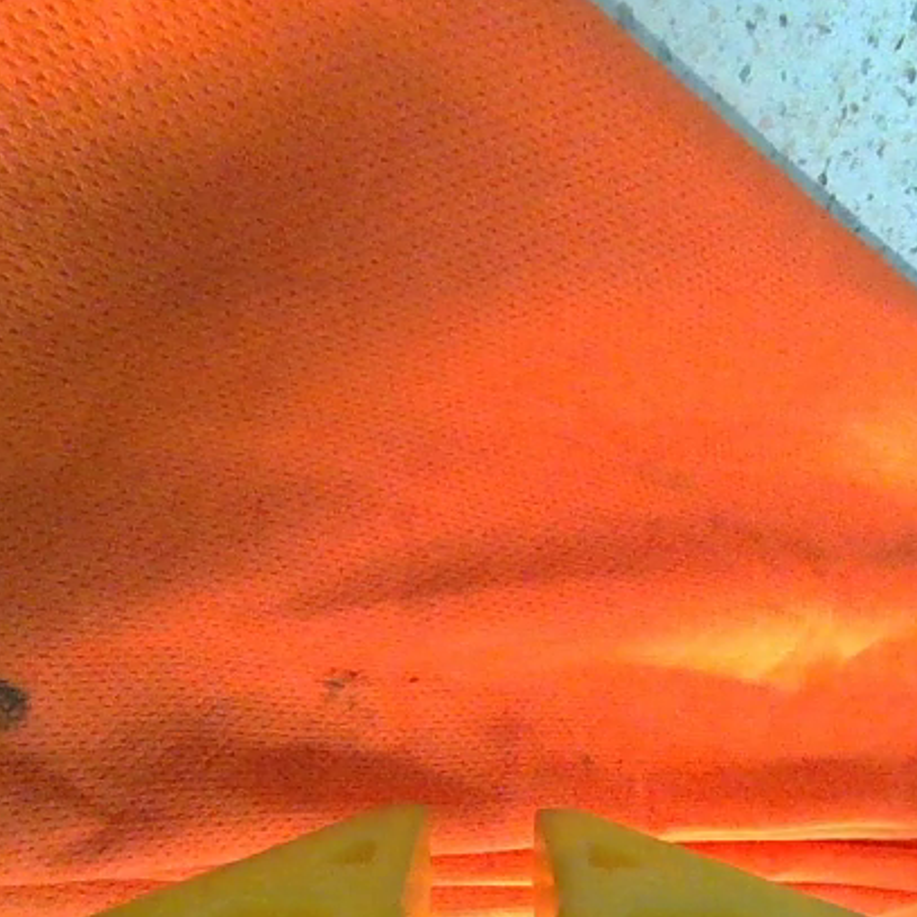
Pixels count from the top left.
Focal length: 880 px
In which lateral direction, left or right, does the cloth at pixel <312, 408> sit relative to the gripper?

Left.

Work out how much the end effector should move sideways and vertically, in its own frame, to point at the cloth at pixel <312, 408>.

Left by 0.9 in / up by 1.4 in.

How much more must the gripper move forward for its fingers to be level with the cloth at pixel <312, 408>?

1.7 in.

